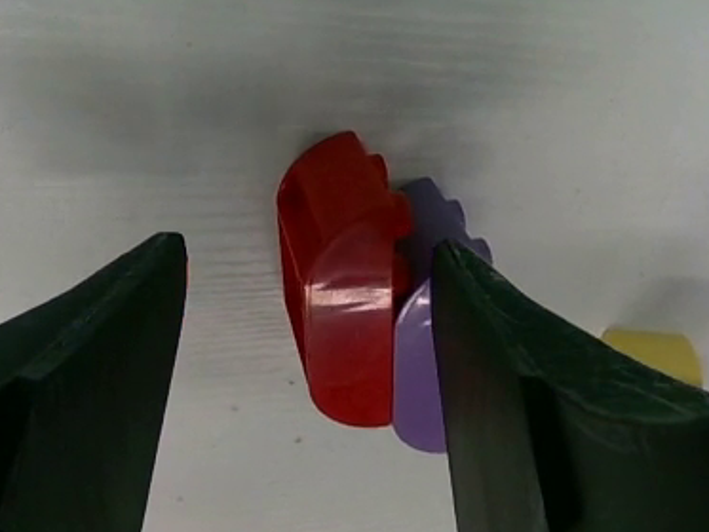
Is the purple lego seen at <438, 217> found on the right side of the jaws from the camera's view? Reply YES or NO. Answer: YES.
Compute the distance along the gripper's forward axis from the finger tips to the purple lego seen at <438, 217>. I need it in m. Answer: 0.015 m.
